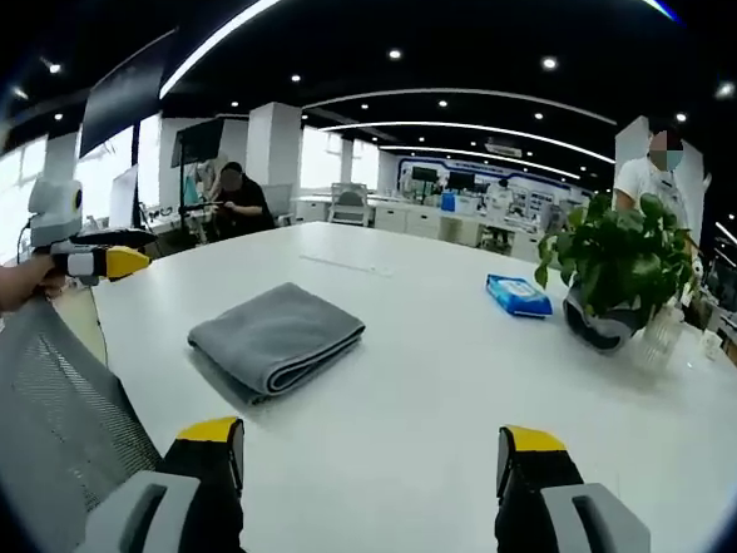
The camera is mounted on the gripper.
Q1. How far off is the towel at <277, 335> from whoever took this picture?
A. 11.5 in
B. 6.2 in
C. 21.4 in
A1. A

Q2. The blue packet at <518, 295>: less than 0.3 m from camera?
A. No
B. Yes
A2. A

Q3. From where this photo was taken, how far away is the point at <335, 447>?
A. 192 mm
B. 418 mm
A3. A

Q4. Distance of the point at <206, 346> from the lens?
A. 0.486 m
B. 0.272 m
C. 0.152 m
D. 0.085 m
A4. B

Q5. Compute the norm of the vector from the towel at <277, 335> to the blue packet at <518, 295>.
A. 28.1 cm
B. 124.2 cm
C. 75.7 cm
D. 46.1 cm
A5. D

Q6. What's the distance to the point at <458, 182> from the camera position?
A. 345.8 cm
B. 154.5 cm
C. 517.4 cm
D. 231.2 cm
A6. C

